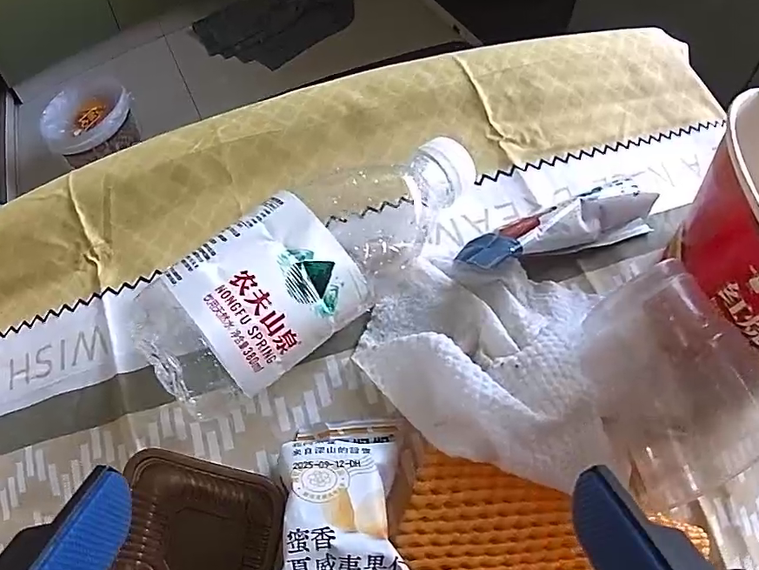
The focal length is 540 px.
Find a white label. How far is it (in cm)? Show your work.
Pixel: (269, 285)
Endpoints: (204, 337), (335, 239)
Span in pixels = √((335 - 204)² + (337 - 239)²) = 164 px
Physical span ≈ 6.5 cm
Distance from the camera = focal length · physical span / span in pixels = 540 · 6.5 / 164 = 21.4 cm
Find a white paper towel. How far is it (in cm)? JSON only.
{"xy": [511, 412], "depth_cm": 19.7}
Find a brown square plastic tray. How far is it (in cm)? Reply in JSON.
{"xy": [197, 553], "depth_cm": 21.5}
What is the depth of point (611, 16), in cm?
79.9
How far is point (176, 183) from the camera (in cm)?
27.9
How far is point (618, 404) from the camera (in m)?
0.194
